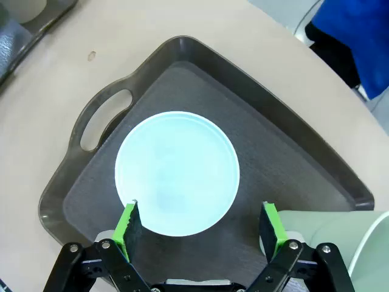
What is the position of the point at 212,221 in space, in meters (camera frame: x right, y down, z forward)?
(0.013, 0.063, 0.190)

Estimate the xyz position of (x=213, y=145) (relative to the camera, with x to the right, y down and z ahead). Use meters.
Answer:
(0.016, -0.005, 0.202)

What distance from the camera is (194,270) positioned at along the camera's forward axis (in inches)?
9.09

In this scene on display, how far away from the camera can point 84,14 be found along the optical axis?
0.266 metres

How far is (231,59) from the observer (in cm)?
28.3

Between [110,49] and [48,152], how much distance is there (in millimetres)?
159

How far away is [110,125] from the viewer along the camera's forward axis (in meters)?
0.246

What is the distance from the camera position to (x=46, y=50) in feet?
0.820

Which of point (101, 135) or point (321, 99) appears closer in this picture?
point (101, 135)

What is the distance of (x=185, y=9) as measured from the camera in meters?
0.289

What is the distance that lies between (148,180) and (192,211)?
47 millimetres

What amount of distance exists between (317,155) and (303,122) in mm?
54

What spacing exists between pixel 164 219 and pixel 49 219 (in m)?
0.141

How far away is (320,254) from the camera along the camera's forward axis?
83mm

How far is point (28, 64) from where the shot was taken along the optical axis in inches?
9.55

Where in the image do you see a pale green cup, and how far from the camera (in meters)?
[322,226], 0.146 meters

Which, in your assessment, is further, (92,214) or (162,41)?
(162,41)

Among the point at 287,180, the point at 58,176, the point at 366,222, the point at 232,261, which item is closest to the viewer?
the point at 366,222
